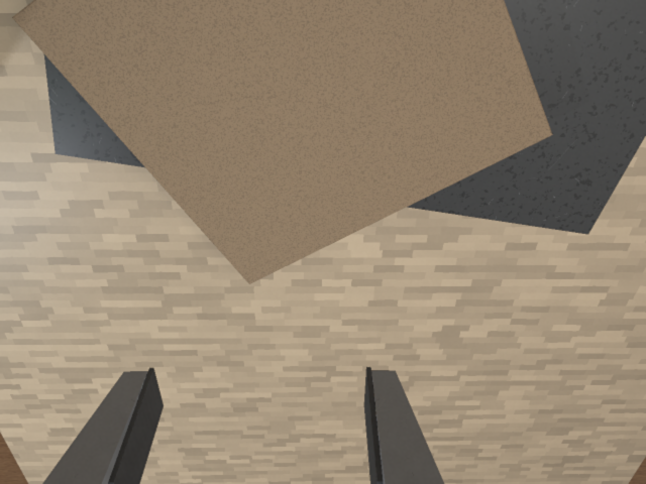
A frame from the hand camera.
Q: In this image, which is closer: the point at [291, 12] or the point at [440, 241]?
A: The point at [291, 12].
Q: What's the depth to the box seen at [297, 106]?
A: About 35.5 centimetres.
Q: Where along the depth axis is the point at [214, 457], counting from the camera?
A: About 62.7 centimetres.
